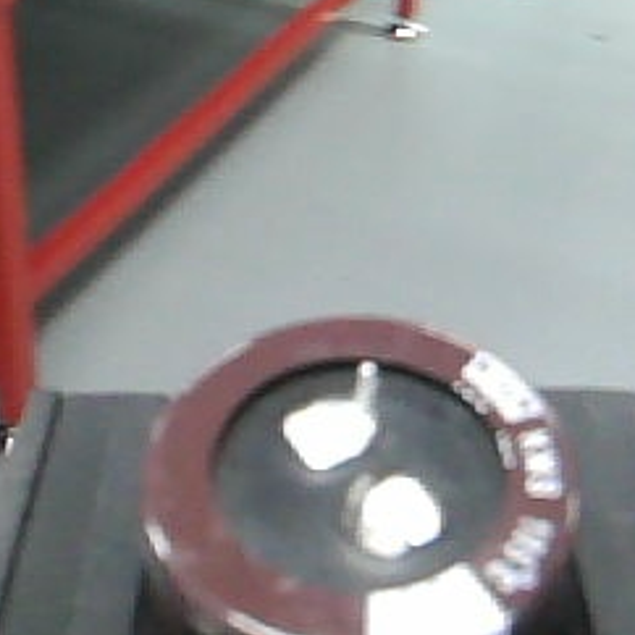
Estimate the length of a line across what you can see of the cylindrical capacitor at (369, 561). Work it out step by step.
Real size: about 2.7 cm
Opposite edges: (150, 561), (565, 561)
Size in the image = 565 - 150 = 415 px
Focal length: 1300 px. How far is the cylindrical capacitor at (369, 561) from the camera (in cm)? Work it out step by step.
Depth = focal length * real size / size in the image = 1300 * 2.7 / 415 = 8.5 cm
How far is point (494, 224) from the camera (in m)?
2.066
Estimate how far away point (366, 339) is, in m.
0.099
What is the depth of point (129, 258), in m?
1.953
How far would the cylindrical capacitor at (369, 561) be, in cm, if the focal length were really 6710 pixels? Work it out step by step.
Depth = focal length * real size / size in the image = 6710 * 2.7 / 415 = 43.7 cm
